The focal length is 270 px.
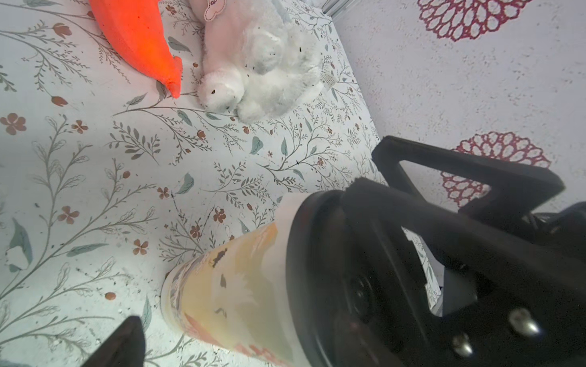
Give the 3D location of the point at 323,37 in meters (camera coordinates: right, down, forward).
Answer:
(0.070, -0.344, 0.689)

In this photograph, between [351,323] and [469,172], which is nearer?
[351,323]

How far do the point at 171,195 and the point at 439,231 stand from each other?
0.773 ft

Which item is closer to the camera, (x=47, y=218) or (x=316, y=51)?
(x=47, y=218)

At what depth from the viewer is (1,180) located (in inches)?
6.45

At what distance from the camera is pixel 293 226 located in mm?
126

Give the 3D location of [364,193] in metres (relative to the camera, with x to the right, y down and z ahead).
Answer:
(0.027, 0.004, 0.111)

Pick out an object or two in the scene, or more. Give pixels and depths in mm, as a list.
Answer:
- leak-proof paper (283, 236): 128 mm
- milk tea cup (235, 303): 142 mm

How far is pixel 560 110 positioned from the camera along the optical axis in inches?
22.77

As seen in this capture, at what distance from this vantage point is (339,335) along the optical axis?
3.60 inches

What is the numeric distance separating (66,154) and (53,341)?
5.22 inches

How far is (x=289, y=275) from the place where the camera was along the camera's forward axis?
0.12m

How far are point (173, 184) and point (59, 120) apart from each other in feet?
0.37

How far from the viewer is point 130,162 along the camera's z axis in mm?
238

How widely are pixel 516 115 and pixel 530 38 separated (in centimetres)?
13.2

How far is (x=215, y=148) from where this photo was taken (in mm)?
323

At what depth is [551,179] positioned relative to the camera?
14.5 cm

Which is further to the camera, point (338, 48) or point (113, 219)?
point (338, 48)
